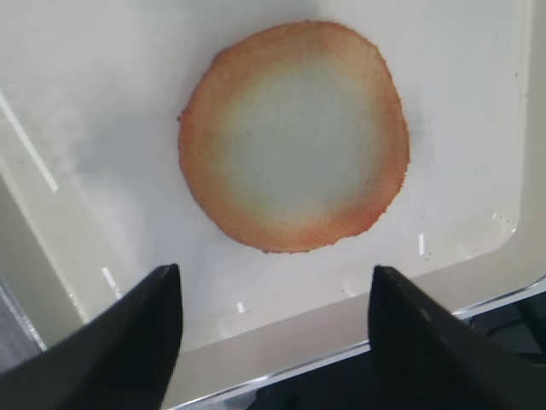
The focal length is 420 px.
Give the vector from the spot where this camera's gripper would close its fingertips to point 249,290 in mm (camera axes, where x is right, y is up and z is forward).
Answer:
(-13, -25, 89)

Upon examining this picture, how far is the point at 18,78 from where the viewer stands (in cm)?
15.0

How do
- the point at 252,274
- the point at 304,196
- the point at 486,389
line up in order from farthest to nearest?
1. the point at 252,274
2. the point at 304,196
3. the point at 486,389

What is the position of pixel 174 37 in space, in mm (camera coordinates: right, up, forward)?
(-37, 55, 155)

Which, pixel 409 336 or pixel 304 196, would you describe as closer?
pixel 409 336

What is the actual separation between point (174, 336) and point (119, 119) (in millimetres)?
90

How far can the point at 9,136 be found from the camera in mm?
157

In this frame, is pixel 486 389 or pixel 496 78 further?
pixel 496 78

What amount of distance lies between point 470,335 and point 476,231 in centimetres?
16.0

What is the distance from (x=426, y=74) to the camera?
0.183 m

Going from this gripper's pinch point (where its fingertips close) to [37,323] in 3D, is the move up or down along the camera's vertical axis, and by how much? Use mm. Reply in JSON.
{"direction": "down", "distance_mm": 29}

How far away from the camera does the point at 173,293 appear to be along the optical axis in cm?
11.0

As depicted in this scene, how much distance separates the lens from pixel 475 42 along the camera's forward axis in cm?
18.2

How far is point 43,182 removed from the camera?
0.545ft

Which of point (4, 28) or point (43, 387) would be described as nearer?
point (43, 387)

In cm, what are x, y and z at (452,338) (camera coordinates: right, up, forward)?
(3.3, -2.9, 7.9)

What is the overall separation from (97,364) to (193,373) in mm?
153

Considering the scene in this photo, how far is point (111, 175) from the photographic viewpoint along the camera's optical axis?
0.560 feet

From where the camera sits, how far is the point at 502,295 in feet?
0.712

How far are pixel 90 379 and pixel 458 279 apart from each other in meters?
0.206

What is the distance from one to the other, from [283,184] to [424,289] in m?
0.108

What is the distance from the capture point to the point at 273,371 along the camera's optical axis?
8.05 inches

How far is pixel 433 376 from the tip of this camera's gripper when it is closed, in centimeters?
5.2

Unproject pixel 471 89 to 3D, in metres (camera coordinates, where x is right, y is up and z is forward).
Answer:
(0.089, 0.044, 0.190)

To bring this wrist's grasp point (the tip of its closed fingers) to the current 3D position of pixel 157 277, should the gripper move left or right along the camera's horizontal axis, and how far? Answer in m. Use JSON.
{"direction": "left", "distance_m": 0.031}

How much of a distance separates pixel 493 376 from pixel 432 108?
14.4 cm

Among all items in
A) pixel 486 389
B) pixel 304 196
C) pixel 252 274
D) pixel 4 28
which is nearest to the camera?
pixel 486 389
